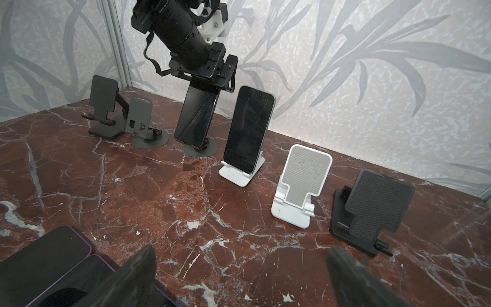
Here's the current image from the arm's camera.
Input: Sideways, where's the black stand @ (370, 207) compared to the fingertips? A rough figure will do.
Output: 19 cm to the right
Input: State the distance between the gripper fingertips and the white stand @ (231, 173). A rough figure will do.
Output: 27 cm
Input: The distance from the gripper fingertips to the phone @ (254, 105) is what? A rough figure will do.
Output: 25 cm
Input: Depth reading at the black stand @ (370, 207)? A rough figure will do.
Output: 26 cm
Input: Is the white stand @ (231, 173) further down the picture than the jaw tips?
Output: no
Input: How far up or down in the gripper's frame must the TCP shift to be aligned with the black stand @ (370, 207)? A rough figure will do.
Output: 9 cm down
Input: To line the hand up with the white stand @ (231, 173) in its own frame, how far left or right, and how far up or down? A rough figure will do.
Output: 2 cm to the left, then 11 cm down
